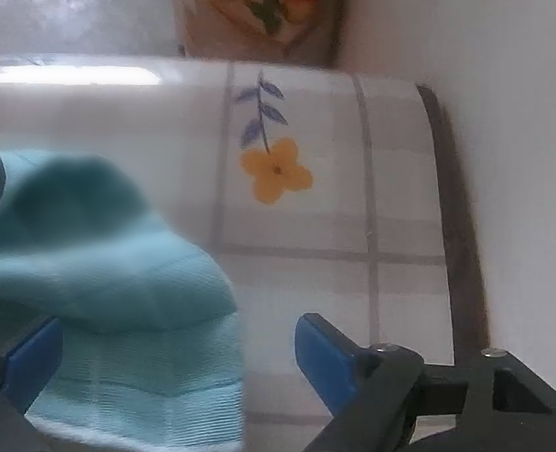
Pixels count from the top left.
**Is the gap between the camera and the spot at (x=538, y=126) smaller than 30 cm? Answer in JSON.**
{"result": true}

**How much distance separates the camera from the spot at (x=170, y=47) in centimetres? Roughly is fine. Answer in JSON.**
{"result_cm": 85}

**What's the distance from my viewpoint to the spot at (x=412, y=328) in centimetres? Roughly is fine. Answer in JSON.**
{"result_cm": 20}

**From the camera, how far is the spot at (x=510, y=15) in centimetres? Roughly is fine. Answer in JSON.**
{"result_cm": 19}

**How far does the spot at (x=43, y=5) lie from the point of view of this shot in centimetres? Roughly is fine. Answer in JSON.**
{"result_cm": 91}

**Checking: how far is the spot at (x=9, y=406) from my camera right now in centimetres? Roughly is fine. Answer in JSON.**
{"result_cm": 7}

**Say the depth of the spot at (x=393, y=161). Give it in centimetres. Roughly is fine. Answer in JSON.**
{"result_cm": 24}

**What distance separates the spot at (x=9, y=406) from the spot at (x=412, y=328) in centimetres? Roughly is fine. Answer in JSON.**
{"result_cm": 17}

